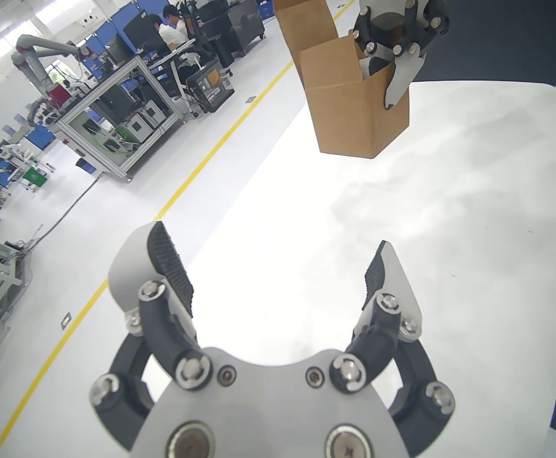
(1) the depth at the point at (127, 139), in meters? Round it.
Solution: 2.5 metres
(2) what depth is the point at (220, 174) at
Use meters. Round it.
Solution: 1.8 metres
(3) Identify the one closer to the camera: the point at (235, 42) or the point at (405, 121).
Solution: the point at (405, 121)
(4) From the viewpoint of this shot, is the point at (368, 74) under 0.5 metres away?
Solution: yes
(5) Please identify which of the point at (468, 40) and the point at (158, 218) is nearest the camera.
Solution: the point at (468, 40)
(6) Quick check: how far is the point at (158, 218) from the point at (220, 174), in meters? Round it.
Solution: 0.7 metres
